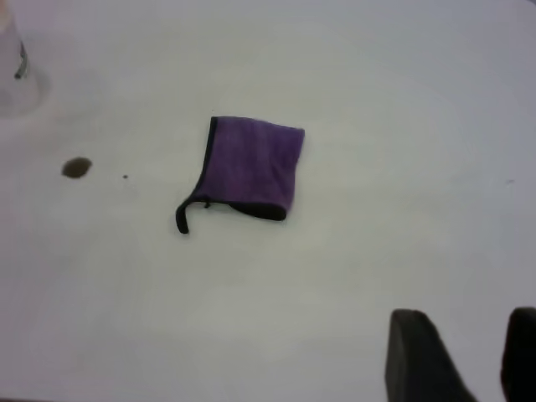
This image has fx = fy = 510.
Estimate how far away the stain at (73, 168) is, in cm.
58.6
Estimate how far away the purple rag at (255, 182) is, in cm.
57.5
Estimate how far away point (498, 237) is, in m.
0.53
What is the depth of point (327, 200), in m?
0.56
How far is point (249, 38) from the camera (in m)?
0.69
